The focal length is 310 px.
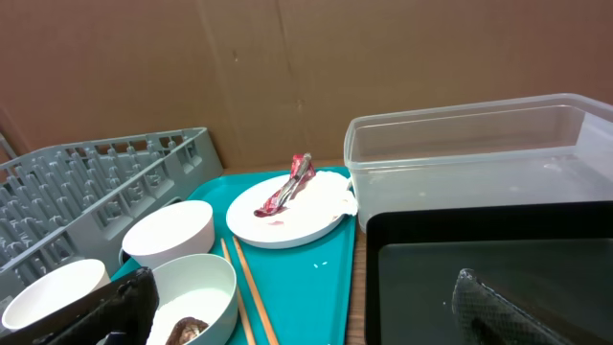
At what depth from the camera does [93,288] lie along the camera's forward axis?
11.28 inches

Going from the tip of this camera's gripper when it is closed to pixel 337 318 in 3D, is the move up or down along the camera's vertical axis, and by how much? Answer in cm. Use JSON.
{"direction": "down", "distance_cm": 10.4}

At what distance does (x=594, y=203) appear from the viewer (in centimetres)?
31.4

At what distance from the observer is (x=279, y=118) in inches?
24.99

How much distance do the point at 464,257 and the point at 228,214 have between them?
1.056ft

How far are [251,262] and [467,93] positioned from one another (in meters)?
0.454

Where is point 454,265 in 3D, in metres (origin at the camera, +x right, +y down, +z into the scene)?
(0.159, 0.100, 0.327)

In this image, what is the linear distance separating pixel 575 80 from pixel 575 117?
111 millimetres

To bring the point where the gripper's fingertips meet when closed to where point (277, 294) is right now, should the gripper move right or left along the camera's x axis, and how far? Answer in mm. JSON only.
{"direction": "left", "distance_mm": 29}

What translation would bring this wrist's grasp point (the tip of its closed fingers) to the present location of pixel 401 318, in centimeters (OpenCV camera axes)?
(9.0, 10.0, 18.9)

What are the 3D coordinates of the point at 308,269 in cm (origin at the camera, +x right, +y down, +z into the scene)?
(0.6, 11.5, 36.3)

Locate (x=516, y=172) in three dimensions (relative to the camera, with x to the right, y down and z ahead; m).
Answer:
(0.232, 0.002, 0.336)

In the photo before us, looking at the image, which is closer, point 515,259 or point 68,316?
point 68,316

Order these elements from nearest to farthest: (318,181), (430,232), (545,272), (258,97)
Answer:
(545,272)
(430,232)
(318,181)
(258,97)

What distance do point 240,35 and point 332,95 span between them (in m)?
0.202

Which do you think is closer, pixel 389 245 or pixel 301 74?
pixel 389 245

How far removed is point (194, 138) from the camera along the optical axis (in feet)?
1.996

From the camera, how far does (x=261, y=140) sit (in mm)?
667

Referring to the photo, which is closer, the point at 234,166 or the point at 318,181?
the point at 318,181

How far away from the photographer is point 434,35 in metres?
0.505

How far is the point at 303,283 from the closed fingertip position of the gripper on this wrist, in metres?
0.266

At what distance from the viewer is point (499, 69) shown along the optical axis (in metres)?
0.508

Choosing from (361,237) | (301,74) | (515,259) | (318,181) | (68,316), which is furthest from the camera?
(301,74)

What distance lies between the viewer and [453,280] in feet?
1.019

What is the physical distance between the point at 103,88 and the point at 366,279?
70.9 cm

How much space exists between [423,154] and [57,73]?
0.808m

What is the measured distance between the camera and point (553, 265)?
0.996ft
